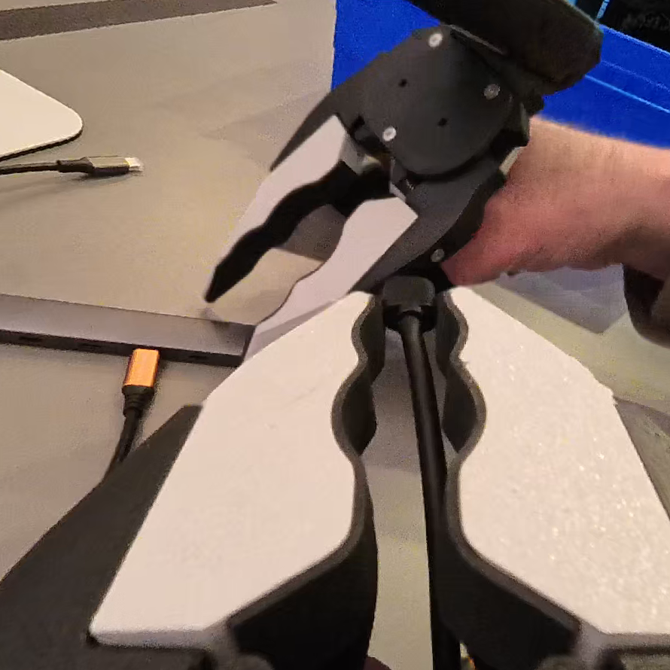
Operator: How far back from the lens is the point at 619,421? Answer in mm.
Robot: 85
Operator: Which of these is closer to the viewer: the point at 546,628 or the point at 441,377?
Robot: point at 546,628
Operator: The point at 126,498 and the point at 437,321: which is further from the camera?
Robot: point at 437,321
